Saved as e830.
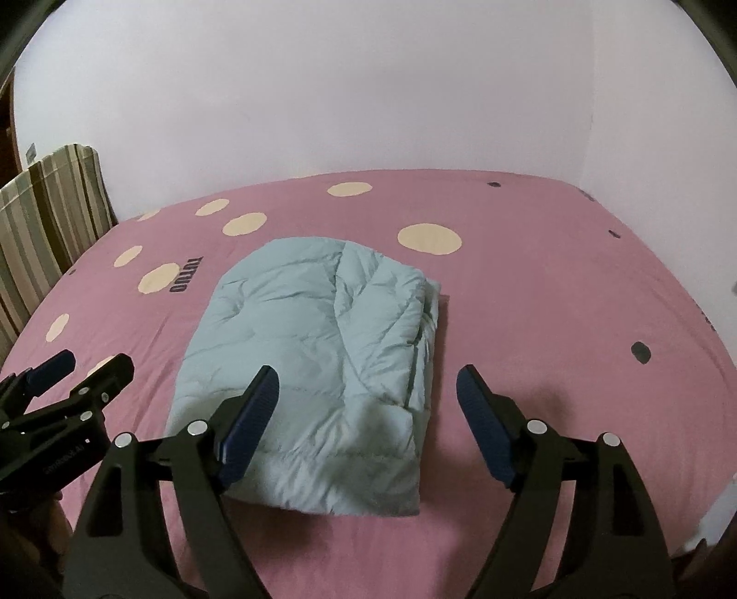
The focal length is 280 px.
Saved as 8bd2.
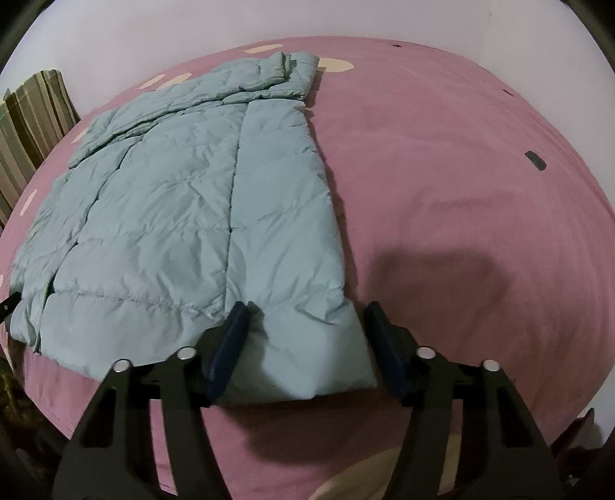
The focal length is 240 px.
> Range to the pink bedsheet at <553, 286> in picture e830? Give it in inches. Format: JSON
{"value_in": 13.6}
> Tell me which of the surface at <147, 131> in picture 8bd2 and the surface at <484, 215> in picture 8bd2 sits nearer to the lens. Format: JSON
{"value": "surface at <484, 215> in picture 8bd2"}
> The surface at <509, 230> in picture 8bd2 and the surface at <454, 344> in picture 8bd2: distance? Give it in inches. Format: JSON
{"value_in": 4.0}
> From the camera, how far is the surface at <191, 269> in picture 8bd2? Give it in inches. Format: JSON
{"value_in": 4.7}
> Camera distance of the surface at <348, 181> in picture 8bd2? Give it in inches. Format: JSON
{"value_in": 6.2}
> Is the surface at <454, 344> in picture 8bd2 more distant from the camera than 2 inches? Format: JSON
{"value": true}
